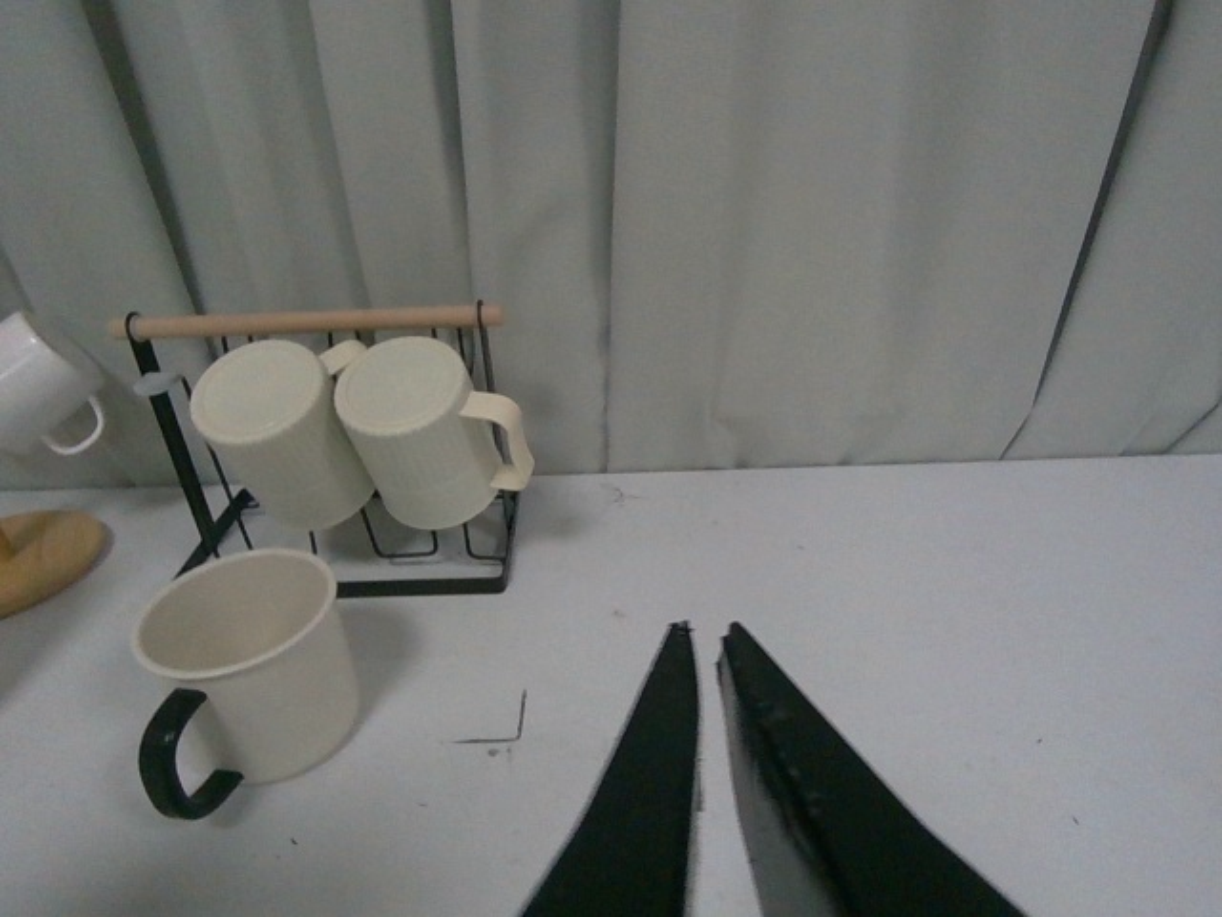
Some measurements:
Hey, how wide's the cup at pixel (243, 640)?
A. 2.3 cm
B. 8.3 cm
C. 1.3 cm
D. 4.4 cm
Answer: B
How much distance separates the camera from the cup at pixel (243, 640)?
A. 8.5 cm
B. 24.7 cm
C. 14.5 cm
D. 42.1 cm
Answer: D
